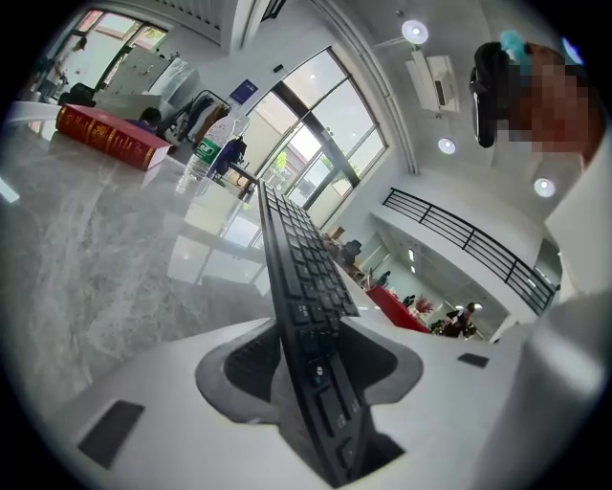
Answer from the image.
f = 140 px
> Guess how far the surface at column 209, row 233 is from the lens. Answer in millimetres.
195
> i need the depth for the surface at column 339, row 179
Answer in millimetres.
3969
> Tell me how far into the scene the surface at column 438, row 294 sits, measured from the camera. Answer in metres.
4.80
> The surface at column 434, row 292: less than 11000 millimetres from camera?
yes
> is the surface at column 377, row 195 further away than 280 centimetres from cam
yes
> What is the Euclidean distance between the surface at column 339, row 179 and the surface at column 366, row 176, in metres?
0.98
